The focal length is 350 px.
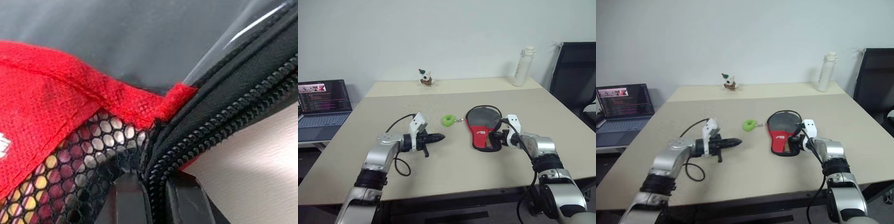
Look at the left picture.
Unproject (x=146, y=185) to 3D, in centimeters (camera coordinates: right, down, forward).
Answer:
(-0.1, 1.7, 8.2)

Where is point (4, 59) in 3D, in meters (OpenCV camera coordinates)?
(-0.050, -0.018, 0.119)

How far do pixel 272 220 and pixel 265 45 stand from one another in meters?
0.05

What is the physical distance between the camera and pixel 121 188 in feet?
0.26

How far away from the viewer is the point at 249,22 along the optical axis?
0.311 feet

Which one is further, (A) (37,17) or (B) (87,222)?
(A) (37,17)

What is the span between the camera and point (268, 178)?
3.92 inches

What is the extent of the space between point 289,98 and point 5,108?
0.268ft

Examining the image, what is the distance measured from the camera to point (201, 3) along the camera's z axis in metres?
0.11

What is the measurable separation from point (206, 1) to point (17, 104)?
6.7 cm

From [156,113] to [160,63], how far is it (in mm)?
20

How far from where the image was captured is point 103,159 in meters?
0.10

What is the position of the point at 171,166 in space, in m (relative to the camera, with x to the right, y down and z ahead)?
(0.005, 0.013, 0.084)

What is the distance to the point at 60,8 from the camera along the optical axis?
13.3cm

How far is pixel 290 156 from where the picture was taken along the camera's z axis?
101 millimetres

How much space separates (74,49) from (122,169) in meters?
0.05

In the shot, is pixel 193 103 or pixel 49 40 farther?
pixel 49 40

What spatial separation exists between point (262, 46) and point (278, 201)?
42 mm

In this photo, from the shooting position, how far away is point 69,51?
4.62 inches

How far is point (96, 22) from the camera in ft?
0.40
